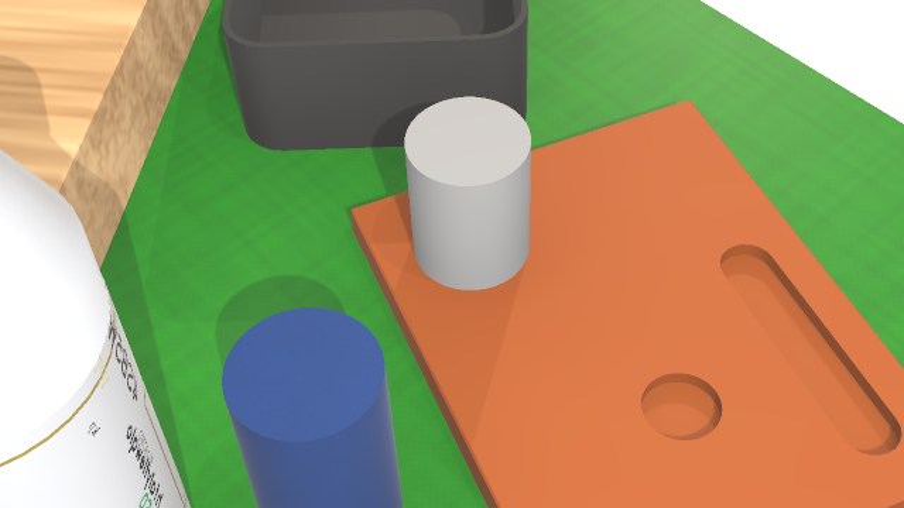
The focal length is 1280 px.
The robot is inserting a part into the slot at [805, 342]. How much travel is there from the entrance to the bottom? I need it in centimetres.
0.4 cm.
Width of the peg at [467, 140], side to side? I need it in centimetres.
2.7 cm.
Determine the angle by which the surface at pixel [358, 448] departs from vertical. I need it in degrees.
0 deg.
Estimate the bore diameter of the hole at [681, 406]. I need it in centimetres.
1.7 cm.
